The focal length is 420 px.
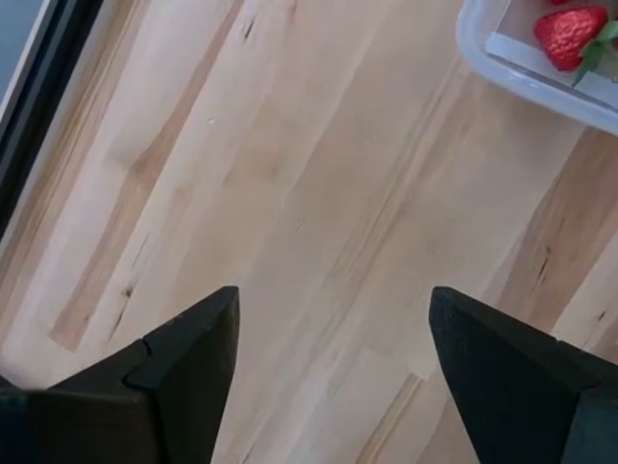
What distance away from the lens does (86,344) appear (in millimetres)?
303

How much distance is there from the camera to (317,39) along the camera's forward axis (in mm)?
266

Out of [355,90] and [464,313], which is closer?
[464,313]

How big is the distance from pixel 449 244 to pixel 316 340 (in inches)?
4.17

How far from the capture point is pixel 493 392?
7.8cm

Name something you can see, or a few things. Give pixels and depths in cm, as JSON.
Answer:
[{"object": "worktop", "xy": [278, 193], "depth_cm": 27.5}]

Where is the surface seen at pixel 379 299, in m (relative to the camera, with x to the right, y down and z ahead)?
(0.045, 0.043, 0.267)

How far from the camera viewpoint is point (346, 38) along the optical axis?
0.26 m

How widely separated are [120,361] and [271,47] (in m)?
0.25

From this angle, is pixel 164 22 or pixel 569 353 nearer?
pixel 569 353

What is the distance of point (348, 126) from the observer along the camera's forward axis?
0.27 m

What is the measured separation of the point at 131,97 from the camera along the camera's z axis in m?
0.29

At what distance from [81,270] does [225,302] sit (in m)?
0.26

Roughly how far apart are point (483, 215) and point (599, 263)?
0.234 feet

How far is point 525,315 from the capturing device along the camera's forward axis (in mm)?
252

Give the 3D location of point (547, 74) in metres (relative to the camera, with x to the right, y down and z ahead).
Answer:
(0.139, -0.092, 0.242)

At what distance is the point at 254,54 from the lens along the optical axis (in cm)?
27.3

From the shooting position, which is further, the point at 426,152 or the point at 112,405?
the point at 426,152
